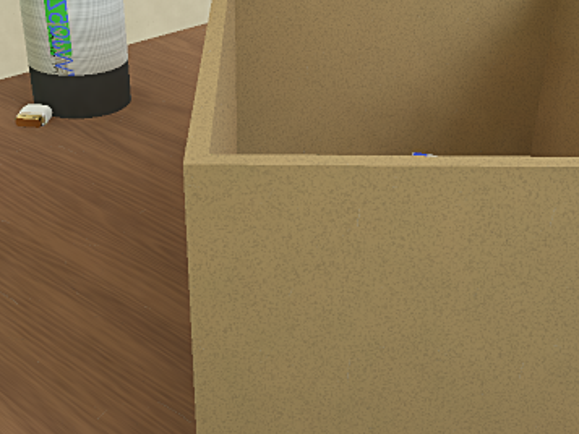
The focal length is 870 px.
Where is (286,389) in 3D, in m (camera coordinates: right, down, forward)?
(-0.001, 0.072, 0.359)

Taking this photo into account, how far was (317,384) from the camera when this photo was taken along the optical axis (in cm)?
35.9

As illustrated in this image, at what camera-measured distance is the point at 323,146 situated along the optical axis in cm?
71.3

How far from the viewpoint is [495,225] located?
0.32 m

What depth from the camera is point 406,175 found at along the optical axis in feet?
1.03

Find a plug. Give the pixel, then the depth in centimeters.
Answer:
(33, 115), 75.6 centimeters

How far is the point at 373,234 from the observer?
1.064 ft

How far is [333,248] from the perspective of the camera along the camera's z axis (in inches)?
12.87

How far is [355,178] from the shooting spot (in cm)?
31.3

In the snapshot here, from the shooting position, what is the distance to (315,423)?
0.37 m
